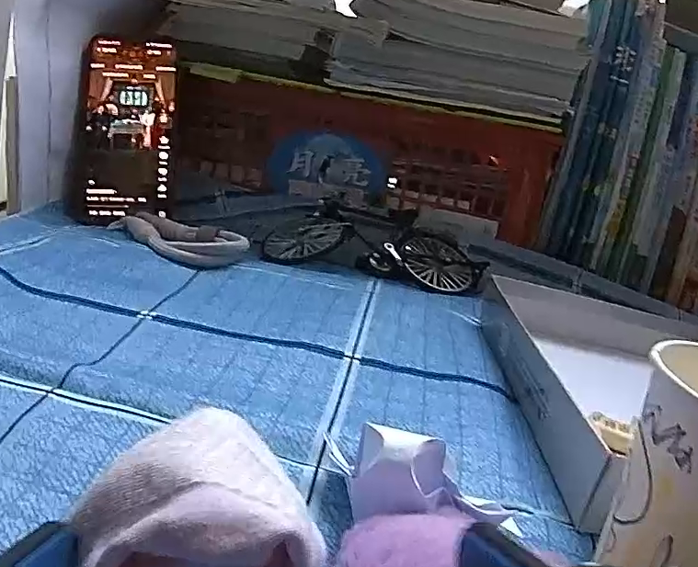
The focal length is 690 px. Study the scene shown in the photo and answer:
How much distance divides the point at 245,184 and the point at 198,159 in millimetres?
50

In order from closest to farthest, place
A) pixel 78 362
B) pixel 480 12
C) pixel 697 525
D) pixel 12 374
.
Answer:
pixel 697 525 < pixel 12 374 < pixel 78 362 < pixel 480 12

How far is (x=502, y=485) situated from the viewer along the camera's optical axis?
0.262 meters

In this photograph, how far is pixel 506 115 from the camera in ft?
1.835

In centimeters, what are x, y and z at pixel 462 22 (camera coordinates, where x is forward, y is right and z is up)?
(54.8, 9.9, 22.2)

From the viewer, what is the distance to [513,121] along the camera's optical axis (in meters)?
0.559

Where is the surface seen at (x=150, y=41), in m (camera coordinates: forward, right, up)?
(0.545, -0.164, 0.211)

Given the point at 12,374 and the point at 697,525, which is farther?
the point at 12,374

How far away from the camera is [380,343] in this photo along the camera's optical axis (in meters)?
0.375

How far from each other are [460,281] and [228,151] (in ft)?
0.782

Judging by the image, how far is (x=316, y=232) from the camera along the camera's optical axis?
529 mm

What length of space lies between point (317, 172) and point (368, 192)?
4.8 centimetres

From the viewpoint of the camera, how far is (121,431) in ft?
0.794

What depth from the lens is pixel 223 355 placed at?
1.073ft

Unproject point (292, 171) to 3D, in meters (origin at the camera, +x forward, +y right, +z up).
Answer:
(0.607, -0.049, 0.101)

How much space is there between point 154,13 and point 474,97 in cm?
30.1

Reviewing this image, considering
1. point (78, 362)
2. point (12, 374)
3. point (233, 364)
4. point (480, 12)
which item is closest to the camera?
point (12, 374)

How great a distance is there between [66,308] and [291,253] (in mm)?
203

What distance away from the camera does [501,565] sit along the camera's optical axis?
4.55 inches

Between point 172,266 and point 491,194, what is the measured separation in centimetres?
29.4

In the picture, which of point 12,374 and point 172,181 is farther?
point 172,181

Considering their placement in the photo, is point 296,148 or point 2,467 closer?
point 2,467

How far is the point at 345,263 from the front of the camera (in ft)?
1.840
